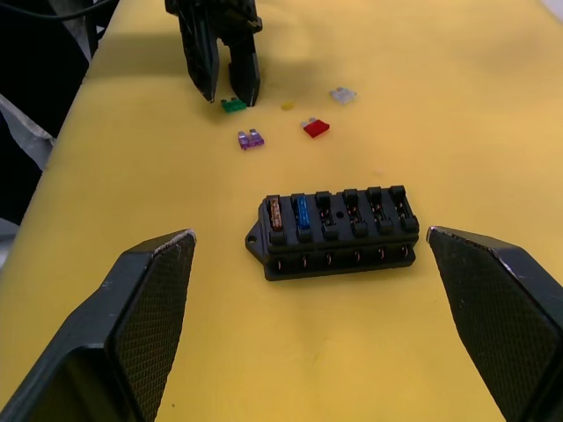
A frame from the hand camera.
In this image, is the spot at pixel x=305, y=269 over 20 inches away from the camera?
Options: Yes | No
No

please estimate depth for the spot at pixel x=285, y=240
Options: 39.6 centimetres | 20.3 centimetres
20.3 centimetres

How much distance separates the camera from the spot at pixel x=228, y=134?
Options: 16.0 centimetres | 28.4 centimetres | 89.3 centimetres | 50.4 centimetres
28.4 centimetres

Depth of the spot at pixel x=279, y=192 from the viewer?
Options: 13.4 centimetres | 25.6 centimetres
25.6 centimetres

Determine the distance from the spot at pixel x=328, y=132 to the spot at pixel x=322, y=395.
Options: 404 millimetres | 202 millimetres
202 millimetres

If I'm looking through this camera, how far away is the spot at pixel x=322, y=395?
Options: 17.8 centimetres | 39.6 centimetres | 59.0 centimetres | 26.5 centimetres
17.8 centimetres

